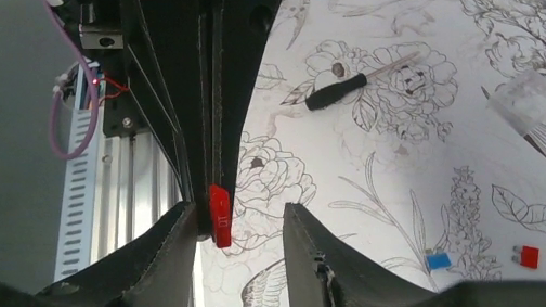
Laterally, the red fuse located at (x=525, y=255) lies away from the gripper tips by 10.0 in to the right.
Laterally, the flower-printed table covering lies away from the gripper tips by 7.0 in to the right.
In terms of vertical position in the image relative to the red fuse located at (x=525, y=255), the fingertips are further up.
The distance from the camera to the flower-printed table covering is 17.0 in.
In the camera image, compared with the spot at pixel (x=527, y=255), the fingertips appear higher.
